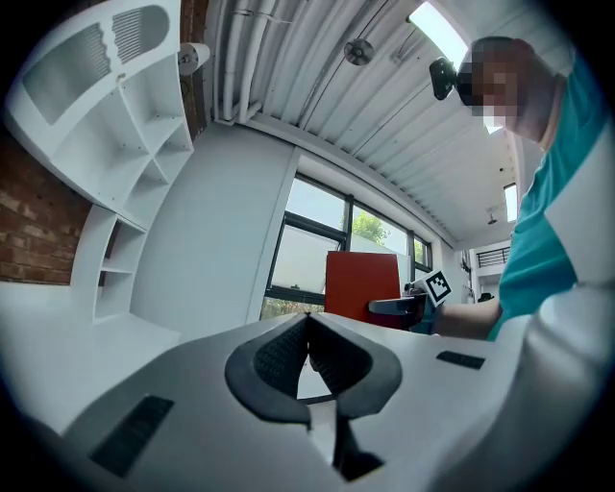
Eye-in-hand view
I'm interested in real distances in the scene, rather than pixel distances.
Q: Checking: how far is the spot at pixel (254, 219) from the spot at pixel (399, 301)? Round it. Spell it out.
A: Four feet
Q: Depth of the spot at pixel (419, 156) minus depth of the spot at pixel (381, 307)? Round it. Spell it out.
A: Four feet
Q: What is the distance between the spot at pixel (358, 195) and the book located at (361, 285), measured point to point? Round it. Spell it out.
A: Seven feet
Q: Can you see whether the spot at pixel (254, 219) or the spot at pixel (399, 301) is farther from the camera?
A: The spot at pixel (254, 219)
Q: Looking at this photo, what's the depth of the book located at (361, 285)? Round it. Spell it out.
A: One foot
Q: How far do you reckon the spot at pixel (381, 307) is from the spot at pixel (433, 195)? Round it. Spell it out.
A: Ten feet
